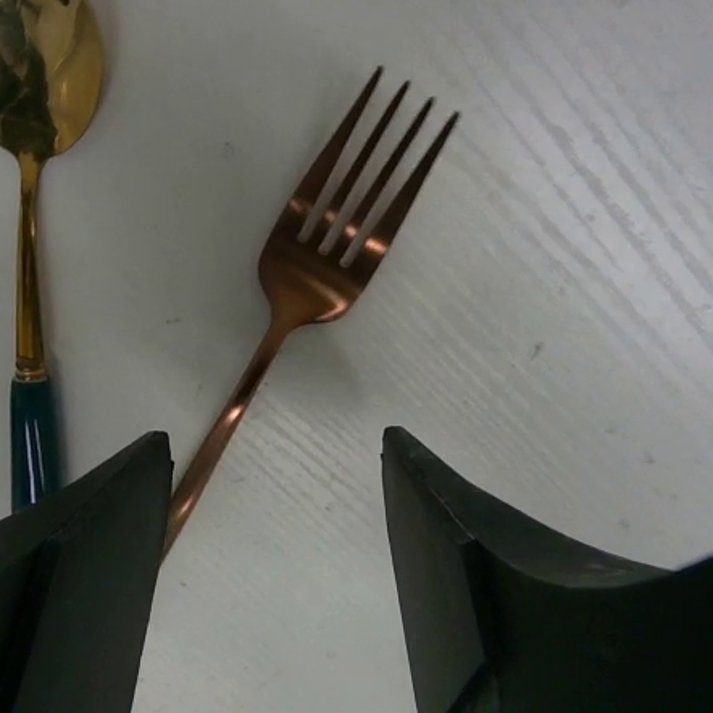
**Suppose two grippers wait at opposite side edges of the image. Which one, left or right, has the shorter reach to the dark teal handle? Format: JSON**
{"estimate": "left"}

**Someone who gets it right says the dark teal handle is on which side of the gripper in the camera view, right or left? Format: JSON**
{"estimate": "left"}

